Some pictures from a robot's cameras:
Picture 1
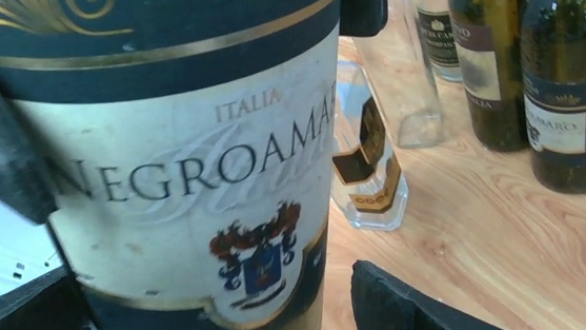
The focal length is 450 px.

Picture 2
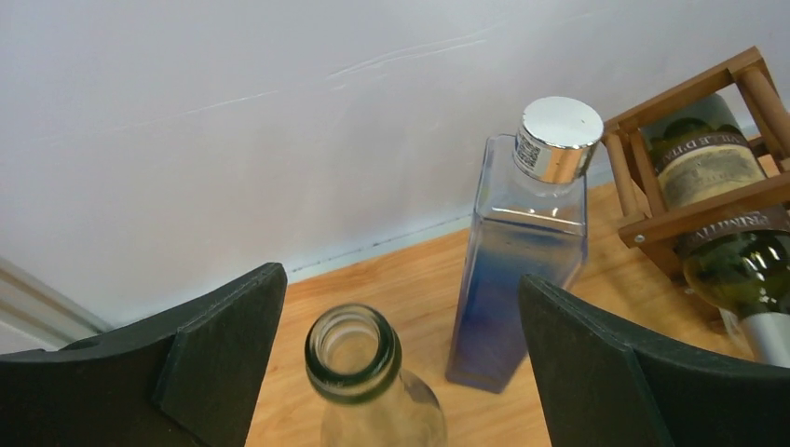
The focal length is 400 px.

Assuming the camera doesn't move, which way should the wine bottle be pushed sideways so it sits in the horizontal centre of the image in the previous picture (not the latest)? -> Right
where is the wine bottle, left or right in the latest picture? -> Right
